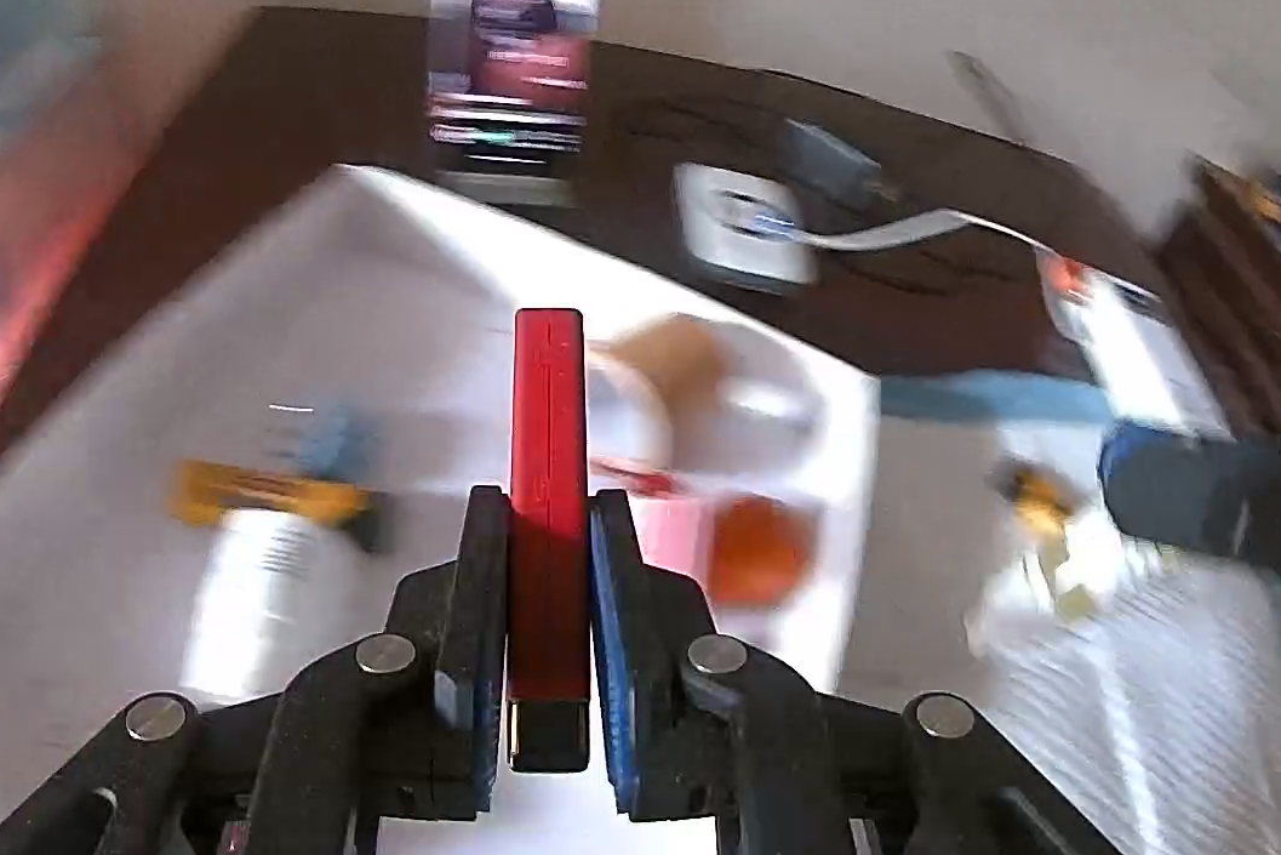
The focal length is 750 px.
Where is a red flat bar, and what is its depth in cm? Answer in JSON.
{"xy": [548, 420], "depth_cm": 12.0}
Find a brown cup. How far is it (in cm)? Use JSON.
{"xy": [673, 358], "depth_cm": 27.1}
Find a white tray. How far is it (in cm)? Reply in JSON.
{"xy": [358, 223], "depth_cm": 34.7}
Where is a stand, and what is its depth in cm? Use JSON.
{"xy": [505, 188], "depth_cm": 39.4}
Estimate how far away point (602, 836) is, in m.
0.190
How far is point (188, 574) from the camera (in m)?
0.226
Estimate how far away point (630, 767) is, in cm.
6.9
